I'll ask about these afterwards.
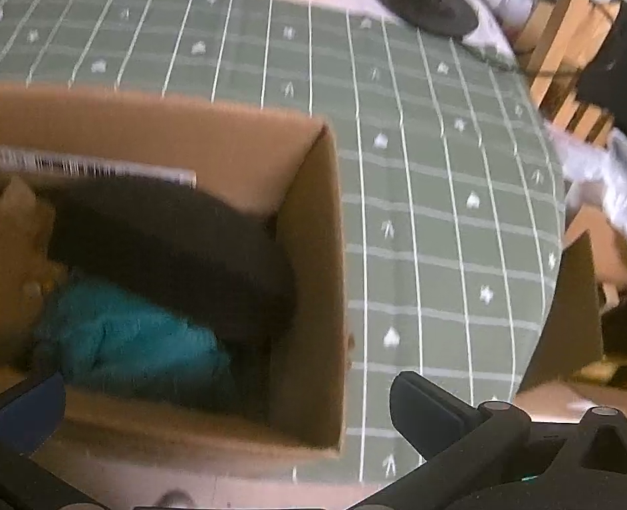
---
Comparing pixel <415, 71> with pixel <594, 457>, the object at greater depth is pixel <415, 71>.
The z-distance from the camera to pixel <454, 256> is 0.441 m.
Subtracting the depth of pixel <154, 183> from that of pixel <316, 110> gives 0.218 m.
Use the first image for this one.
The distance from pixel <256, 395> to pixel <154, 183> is 0.133 m.
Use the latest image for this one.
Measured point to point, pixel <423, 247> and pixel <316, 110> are 0.169 m apart.
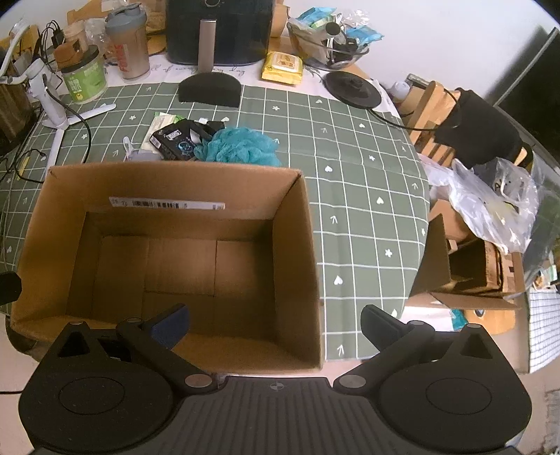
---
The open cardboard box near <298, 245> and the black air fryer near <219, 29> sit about 0.510 m from each other.
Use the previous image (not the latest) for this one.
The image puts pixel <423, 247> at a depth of 0.437 m.
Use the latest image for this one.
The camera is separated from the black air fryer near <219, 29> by 0.408 m.
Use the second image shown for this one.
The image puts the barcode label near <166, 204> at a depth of 0.253 m.
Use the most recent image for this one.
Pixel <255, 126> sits 0.454 m from the camera.
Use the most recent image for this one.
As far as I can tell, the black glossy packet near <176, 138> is 0.363 m from the camera.
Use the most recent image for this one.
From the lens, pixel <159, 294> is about 0.315 m away.
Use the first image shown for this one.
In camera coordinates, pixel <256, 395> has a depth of 0.277 m.
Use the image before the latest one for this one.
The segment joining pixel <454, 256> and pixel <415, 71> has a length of 0.239 m.
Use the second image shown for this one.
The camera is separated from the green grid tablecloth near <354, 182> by 0.444 m.
